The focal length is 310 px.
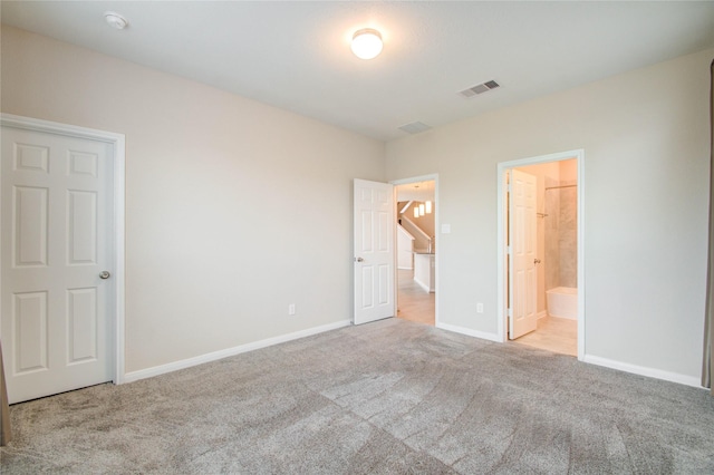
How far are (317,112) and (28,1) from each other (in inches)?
96.4

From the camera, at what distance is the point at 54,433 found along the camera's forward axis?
198 centimetres

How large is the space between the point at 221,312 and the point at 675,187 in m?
4.37

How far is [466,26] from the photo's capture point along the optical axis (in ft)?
7.45

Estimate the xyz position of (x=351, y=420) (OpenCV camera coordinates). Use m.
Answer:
(-0.03, 1.25, 2.13)

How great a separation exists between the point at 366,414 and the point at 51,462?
5.99 feet

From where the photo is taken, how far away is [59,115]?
245 centimetres

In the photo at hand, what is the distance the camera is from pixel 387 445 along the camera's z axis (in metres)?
1.88

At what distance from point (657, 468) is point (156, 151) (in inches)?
164

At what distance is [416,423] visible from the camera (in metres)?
2.10

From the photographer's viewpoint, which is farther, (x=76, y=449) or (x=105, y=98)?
(x=105, y=98)

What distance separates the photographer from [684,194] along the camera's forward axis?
2.66 meters

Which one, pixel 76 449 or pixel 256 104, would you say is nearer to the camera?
pixel 76 449

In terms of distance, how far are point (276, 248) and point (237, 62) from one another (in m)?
1.92

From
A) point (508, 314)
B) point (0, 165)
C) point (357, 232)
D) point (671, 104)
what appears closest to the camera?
point (0, 165)

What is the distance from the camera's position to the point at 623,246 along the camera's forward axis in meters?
2.94

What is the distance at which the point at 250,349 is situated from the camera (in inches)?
136

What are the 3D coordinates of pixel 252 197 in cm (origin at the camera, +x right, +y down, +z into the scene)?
(-116, -44, 349)

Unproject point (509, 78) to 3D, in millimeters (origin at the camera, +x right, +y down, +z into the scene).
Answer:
(1466, -1530, 3010)

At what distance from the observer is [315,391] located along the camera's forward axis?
2.54 metres

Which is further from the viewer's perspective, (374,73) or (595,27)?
(374,73)

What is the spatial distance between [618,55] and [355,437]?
3625 millimetres

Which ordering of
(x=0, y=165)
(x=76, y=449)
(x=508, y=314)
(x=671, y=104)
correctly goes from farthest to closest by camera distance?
(x=508, y=314) > (x=671, y=104) > (x=0, y=165) > (x=76, y=449)
